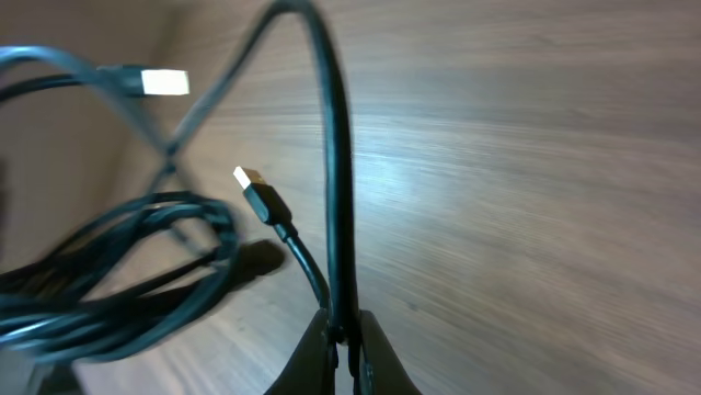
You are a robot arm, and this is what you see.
**Question:** The spot at (88, 114) or the spot at (574, 202), which one's closer? Return JSON.
**Answer:** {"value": "spot at (574, 202)"}

**Question:** camera to the spot at (460, 127) distance pls
Give it in centimeters. No need to be exact. Return JSON.
**Answer:** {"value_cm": 32}

**Question:** What's the camera's distance to the spot at (463, 325)? Give it in centimeters. No need to be exact. Return JSON.
**Answer:** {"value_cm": 27}

**Question:** please estimate depth for the spot at (33, 74)
Give it in centimeters. No need to be exact. Return JSON.
**Answer:** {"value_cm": 68}

**Question:** From this vantage point, how far off is the spot at (395, 77)? Give it in centimeters. No need to be exact. Return JSON.
**Answer:** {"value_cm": 37}

**Question:** Quick check: how far is the spot at (307, 322) from the spot at (395, 77)? Give it in centimeters. No need to be exact. Return JSON.
**Answer:** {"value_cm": 27}

**Question:** Estimate, in the real 3D scene, the distance from the spot at (463, 325) to the spot at (574, 202). Give it in centimeters. No need to be exact. Return JSON.
**Answer:** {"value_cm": 12}

**Question:** Let me know the depth of the spot at (307, 322). Give it in centimeters. No need to be exact. Return JSON.
**Answer:** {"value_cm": 37}

